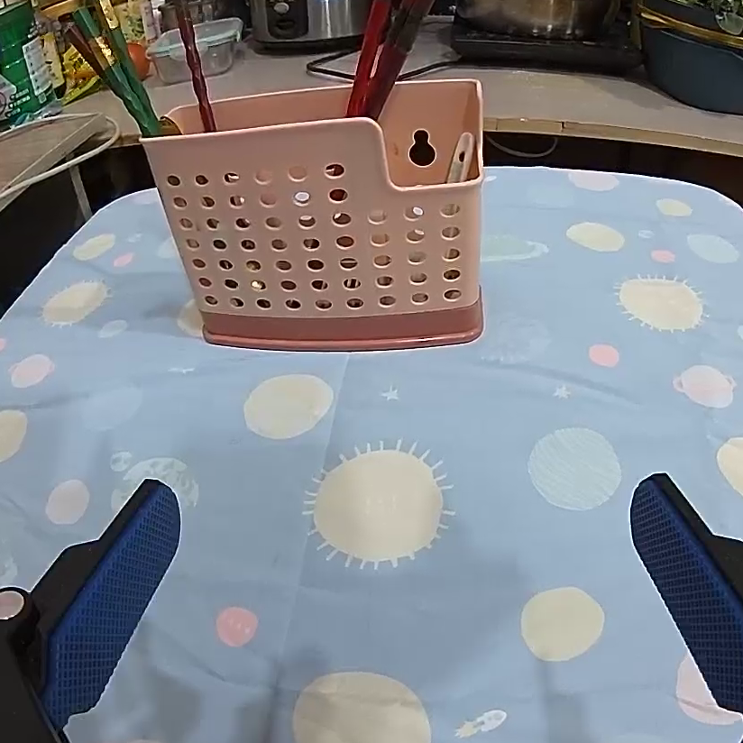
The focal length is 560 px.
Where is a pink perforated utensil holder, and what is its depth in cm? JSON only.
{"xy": [319, 230], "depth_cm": 29.6}
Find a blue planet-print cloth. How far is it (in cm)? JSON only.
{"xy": [404, 665], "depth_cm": 19.9}
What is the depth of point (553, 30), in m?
0.69
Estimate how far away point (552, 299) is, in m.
0.37
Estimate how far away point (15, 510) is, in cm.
25.4
